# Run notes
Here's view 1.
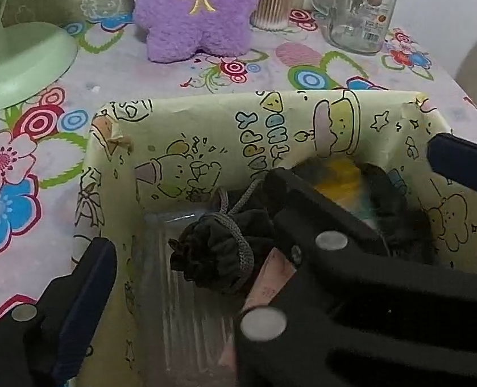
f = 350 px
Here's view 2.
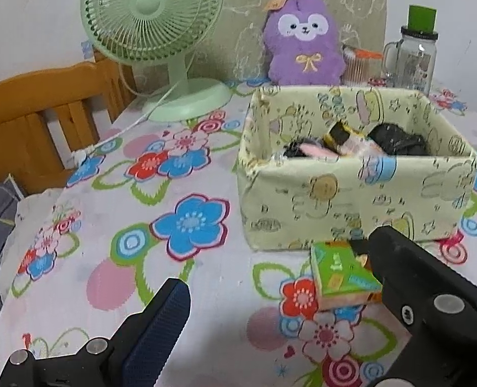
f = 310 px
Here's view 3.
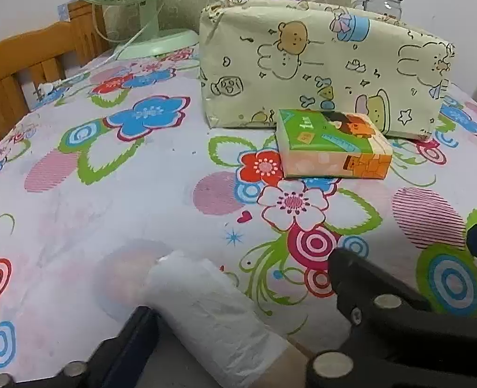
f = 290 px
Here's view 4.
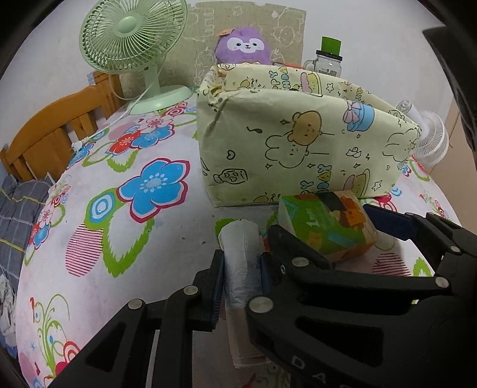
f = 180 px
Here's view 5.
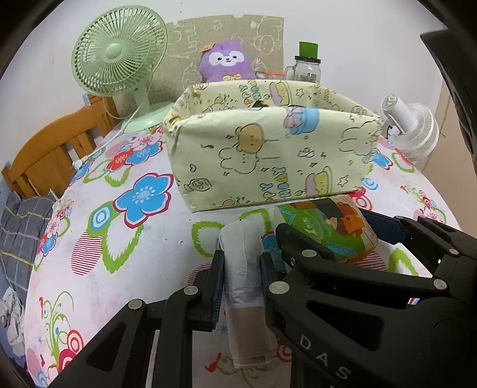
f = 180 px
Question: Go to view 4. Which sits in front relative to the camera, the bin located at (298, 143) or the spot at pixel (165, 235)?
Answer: The bin located at (298, 143)

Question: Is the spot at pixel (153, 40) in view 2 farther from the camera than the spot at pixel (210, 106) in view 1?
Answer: Yep

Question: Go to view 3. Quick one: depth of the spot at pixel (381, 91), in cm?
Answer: 19.5 centimeters

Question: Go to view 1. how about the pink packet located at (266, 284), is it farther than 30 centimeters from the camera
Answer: Nope

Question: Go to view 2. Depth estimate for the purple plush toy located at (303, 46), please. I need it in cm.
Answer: 49.1 centimeters

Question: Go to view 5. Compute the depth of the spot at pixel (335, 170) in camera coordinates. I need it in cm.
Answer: 15.9 centimeters

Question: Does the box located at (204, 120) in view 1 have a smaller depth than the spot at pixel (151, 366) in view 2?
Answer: Nope

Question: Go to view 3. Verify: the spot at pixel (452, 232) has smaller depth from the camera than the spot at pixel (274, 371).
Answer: Nope

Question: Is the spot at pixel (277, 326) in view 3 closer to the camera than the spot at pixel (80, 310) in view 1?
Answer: Nope

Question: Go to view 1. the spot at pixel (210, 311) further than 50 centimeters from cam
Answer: Nope

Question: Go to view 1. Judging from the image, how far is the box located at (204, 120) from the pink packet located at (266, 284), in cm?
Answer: 8.6 centimeters

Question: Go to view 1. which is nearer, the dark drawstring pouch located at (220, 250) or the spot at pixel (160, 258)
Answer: The dark drawstring pouch located at (220, 250)

